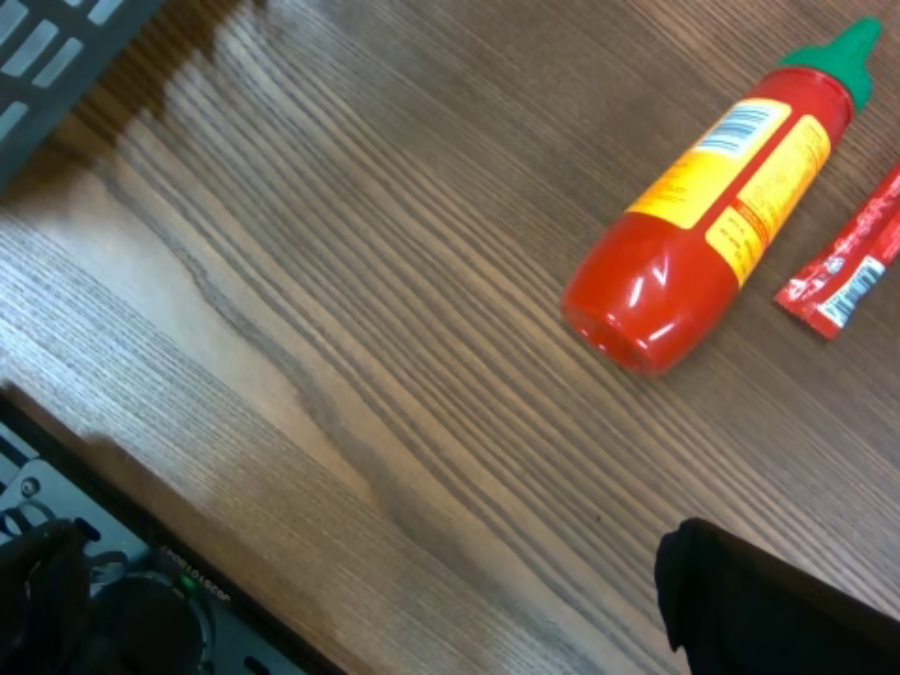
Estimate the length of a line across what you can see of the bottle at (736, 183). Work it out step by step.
Actual size ≈ 5.0 cm
Edge pixels: (692, 147), (783, 222)
Size in pixels = √((783 - 692)² + (222 - 147)²) = 118 px
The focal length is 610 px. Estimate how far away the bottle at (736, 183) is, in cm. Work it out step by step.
Distance from the camera = focal length · actual size / size in pixels = 610 · 5.0 / 118 = 25.8 cm
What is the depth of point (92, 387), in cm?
32.6
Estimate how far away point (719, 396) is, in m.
0.31
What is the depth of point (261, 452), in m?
0.32
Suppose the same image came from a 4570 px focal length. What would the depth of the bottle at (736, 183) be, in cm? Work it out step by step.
Distance from the camera = focal length · actual size / size in pixels = 4570 · 5.0 / 118 = 193.6 cm
